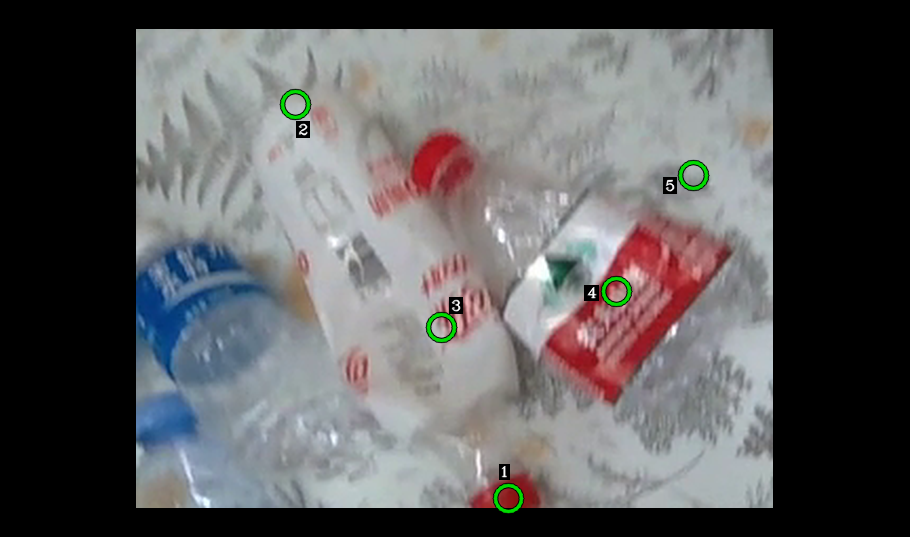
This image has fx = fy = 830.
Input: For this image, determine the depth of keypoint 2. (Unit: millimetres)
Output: Roughly 414 millimetres
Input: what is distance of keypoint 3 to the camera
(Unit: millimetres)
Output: Roughly 389 millimetres
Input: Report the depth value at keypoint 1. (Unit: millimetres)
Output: Roughly 351 millimetres
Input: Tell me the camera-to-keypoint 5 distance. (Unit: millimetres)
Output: Roughly 394 millimetres
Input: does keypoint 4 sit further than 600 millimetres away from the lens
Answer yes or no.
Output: No
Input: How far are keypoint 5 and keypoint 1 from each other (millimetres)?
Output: Roughly 175 millimetres
